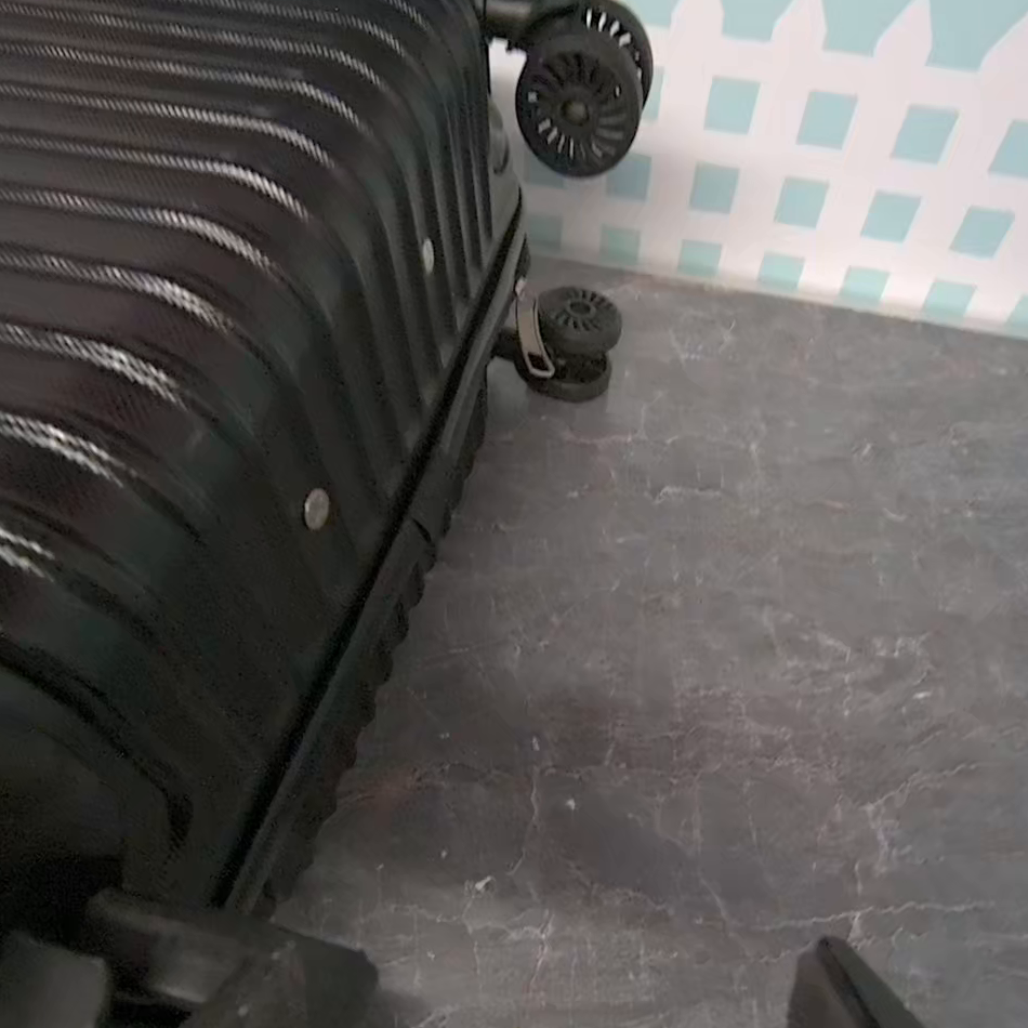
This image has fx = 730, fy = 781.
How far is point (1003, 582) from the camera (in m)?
0.391
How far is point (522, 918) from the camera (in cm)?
29.2
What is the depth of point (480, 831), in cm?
31.0
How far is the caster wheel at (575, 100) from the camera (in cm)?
35.9
